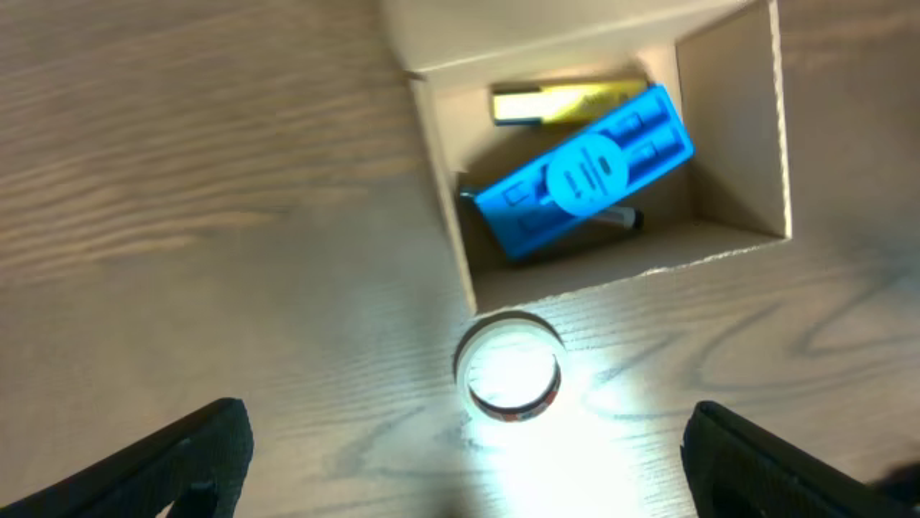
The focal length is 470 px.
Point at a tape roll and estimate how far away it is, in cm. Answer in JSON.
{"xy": [522, 328], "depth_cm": 36.3}
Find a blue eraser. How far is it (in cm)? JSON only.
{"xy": [634, 144], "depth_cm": 30.5}
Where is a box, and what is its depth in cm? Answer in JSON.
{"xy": [470, 43], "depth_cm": 23.5}
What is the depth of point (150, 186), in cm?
33.6
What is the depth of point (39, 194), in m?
0.335
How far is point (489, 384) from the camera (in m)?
0.383
